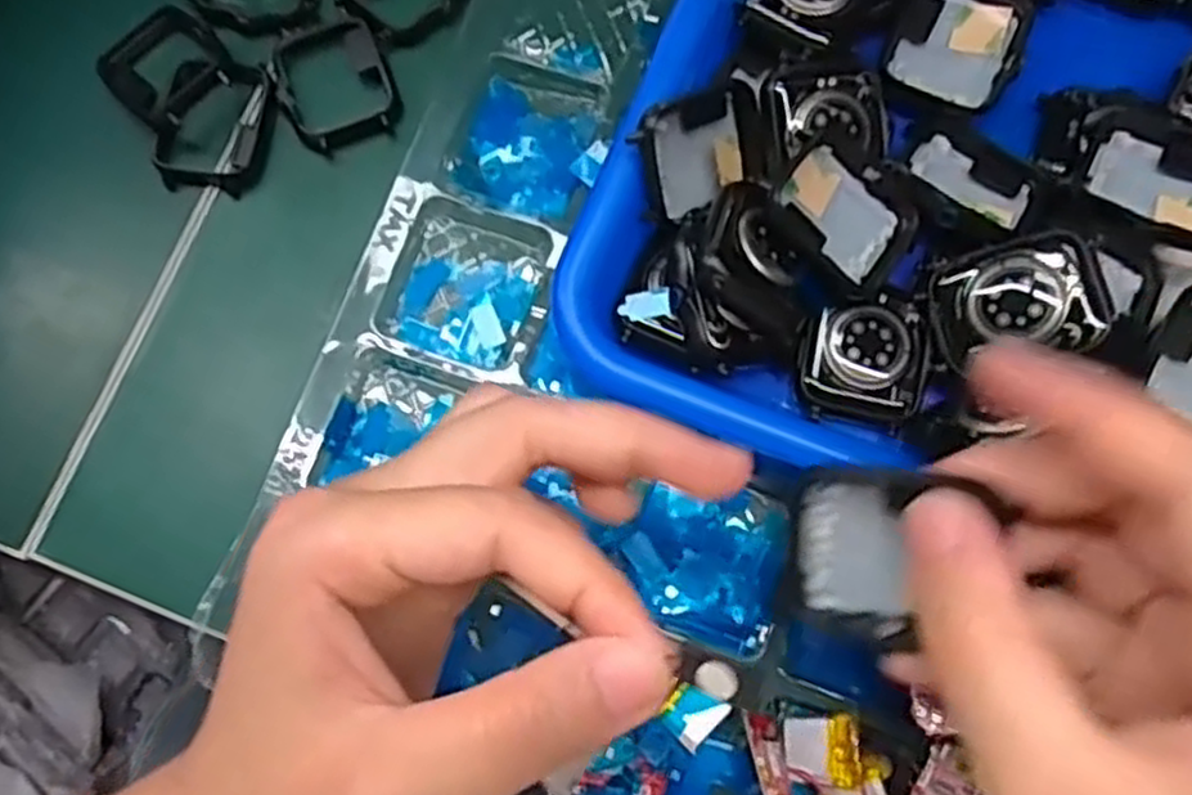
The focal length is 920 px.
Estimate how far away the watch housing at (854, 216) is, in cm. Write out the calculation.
Opposite edges: (788, 171), (899, 257)
True span ≈ 4.1 cm
Span in the image = √((899 - 788)² + (257 - 171)²) = 140 px
Depth = focal length · true span / span in the image = 920 · 4.1 / 140 = 26.9 cm
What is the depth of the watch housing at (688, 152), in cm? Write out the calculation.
Opposite edges: (641, 157), (755, 115)
True span ≈ 3.6 cm
Span in the image = √((755 - 641)² + (157 - 115)²) = 121 px
Depth = focal length · true span / span in the image = 920 · 3.6 / 121 = 27.4 cm
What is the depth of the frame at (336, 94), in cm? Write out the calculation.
Opposite edges: (311, 27), (355, 144)
True span ≈ 4.2 cm
Span in the image = √((355 - 311)² + (144 - 27)²) = 125 px
Depth = focal length · true span / span in the image = 920 · 4.2 / 125 = 30.9 cm
